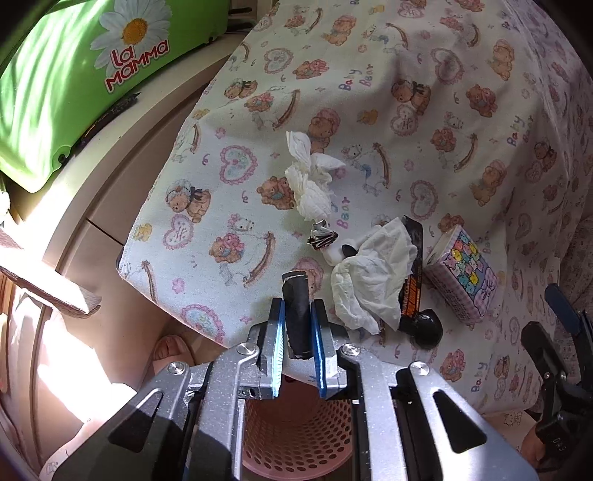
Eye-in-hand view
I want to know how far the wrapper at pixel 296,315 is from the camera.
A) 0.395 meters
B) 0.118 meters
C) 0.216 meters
B)

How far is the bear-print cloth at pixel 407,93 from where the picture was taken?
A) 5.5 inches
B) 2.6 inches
A)

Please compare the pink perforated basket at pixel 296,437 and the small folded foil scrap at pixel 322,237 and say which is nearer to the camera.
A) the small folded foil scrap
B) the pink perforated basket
A)

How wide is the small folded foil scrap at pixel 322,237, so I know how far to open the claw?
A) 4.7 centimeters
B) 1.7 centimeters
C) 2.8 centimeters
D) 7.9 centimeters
B)

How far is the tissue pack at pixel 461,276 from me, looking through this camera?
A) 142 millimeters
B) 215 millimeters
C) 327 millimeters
A)

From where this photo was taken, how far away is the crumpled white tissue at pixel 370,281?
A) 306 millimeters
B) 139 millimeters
B)

